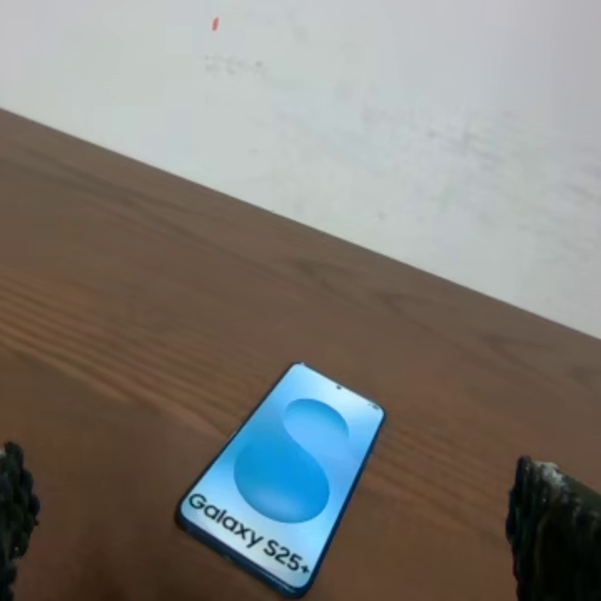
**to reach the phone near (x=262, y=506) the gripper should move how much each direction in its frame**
0.007 m to the left, 0.147 m down and 0.135 m forward

